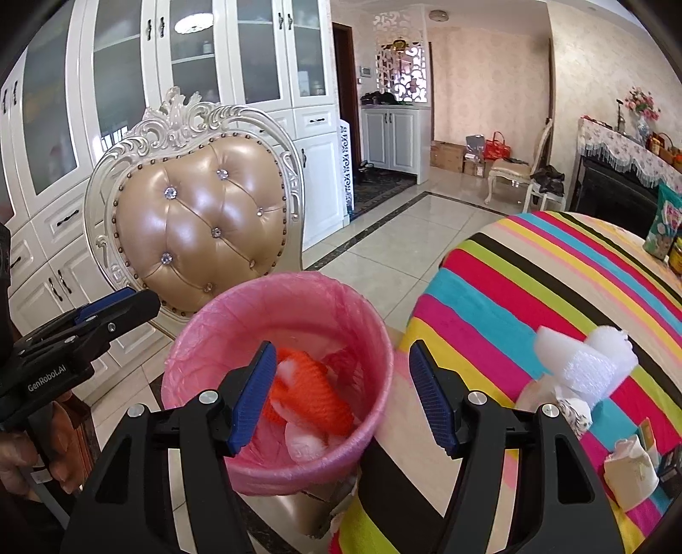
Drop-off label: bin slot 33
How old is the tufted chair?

The photo can't show how old the chair is.

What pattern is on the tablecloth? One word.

Striped

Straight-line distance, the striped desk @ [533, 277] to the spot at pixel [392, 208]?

2228 mm

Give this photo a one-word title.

Tidying

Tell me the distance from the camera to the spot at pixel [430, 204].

2519 mm

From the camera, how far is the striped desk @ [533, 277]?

349 mm

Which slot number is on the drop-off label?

The drop-off label says slot 33.

